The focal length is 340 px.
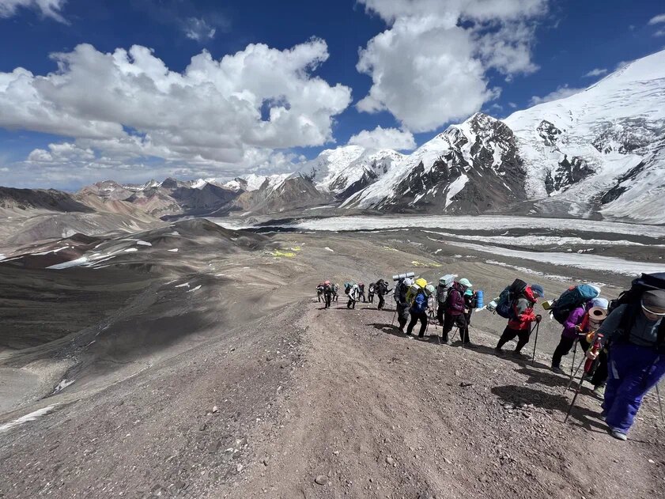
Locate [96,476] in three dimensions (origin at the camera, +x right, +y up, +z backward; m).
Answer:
(-4.59, -4.41, -6.55)

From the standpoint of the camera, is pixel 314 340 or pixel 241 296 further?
pixel 241 296

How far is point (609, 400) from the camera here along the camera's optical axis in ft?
20.9

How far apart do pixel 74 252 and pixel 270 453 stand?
83.0 metres

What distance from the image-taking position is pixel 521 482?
5164 millimetres

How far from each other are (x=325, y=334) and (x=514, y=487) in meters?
7.37

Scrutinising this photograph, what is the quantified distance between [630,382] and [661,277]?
75.1 inches

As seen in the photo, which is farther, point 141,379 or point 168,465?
point 141,379

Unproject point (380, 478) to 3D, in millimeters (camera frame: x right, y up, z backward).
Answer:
(772, -3657, -5395)

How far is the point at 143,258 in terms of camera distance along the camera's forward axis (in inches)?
2304

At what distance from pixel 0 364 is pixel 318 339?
2618 centimetres

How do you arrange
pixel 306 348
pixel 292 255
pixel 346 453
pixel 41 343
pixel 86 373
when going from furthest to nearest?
pixel 292 255 → pixel 41 343 → pixel 86 373 → pixel 306 348 → pixel 346 453

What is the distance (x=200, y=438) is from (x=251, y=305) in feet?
73.6

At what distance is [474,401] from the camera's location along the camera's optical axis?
283 inches

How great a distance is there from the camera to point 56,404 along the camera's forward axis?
14.0 metres

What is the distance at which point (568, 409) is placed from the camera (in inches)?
263

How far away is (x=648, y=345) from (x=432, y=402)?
12.9 ft

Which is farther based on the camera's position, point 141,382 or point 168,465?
point 141,382

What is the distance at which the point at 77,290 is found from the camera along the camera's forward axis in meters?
41.2

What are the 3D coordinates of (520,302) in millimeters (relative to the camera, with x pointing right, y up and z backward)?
(5339, -1503, -9562)

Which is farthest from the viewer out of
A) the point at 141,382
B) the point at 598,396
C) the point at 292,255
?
the point at 292,255

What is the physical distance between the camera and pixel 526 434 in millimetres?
6070

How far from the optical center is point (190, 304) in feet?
103
